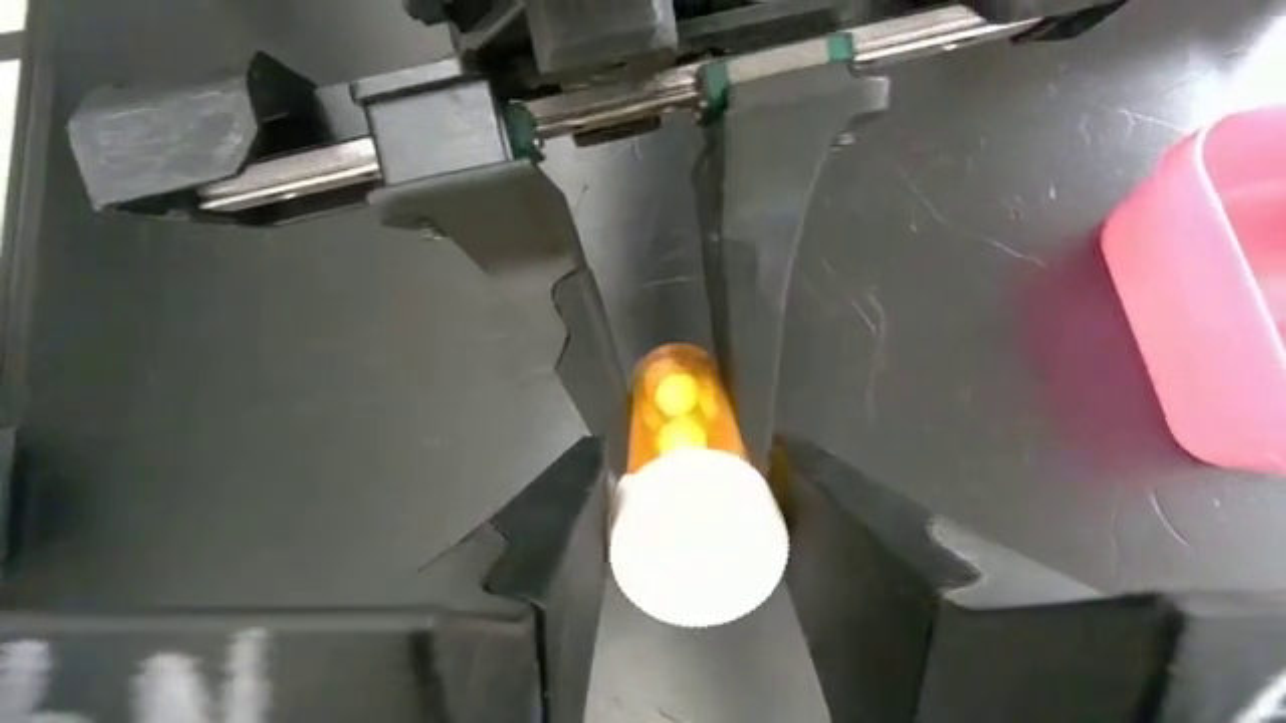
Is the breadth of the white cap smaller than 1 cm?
nope
